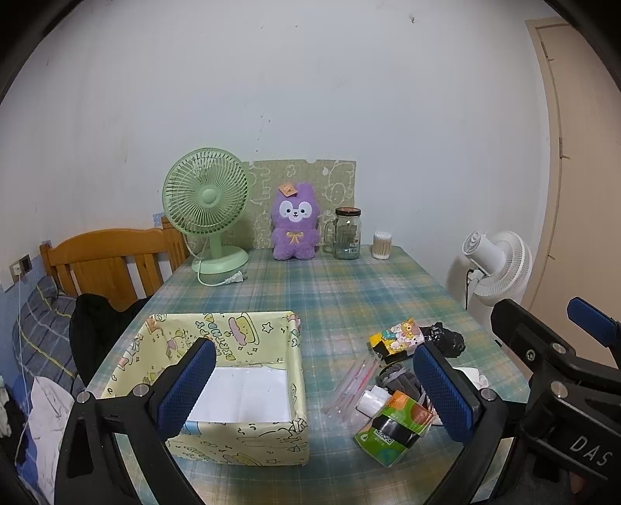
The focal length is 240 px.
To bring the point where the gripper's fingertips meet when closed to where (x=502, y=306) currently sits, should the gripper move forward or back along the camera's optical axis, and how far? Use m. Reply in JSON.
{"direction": "back", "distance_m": 0.043}

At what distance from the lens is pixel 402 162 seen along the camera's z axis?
68.5cm

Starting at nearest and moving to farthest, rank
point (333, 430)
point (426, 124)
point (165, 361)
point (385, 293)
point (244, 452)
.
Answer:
1. point (244, 452)
2. point (333, 430)
3. point (165, 361)
4. point (385, 293)
5. point (426, 124)

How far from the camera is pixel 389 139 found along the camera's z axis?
65.0 centimetres

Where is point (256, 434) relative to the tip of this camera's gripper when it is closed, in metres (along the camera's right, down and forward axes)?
(-0.041, 0.084, 0.012)

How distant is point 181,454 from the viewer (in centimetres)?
16.3

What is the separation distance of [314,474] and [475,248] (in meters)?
0.76

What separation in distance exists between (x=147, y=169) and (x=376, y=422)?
0.89 m

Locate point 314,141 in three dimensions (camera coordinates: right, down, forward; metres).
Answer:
(0.005, -0.392, 0.641)

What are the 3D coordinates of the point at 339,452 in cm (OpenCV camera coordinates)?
(2.8, 19.4, 20.2)

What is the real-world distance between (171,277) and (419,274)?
67.3 cm

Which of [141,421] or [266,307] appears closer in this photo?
[141,421]

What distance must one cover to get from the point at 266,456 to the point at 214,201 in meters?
0.50

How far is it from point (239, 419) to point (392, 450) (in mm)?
173

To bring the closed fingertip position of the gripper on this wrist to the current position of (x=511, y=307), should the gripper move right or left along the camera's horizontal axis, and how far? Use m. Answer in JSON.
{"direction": "right", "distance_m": 0.093}

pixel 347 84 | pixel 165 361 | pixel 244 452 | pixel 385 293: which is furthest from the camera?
pixel 347 84

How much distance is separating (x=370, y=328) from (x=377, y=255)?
0.34m

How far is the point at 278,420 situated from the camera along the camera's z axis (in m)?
0.23

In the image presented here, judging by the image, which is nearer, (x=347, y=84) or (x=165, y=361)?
(x=165, y=361)

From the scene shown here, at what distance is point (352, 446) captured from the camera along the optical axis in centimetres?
20.9

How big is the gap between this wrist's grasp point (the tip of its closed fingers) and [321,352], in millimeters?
239

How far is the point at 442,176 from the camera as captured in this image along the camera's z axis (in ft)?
2.32

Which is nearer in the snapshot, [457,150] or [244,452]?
[244,452]

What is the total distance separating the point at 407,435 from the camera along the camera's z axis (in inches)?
7.23

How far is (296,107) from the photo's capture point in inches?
23.20

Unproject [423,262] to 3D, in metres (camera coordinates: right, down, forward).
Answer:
(0.422, -0.037, 0.843)

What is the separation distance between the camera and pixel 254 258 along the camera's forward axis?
69.3 cm
